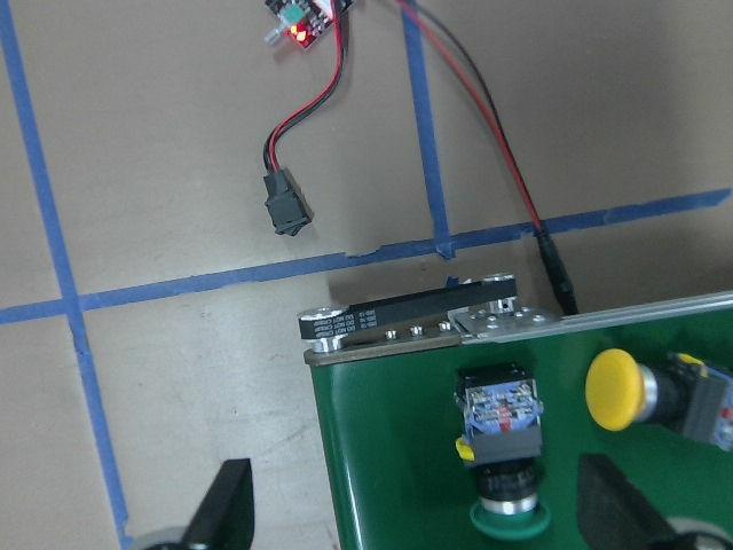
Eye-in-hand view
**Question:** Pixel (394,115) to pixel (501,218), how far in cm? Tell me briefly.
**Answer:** In the real scene, pixel (394,115) and pixel (501,218) are separated by 9.3 centimetres, point to point.

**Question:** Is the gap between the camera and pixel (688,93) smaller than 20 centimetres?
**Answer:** no

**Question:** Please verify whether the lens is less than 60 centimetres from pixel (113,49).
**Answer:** yes

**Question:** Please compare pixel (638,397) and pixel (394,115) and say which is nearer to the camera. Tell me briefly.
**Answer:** Of pixel (638,397) and pixel (394,115), nearest the camera position is pixel (638,397).

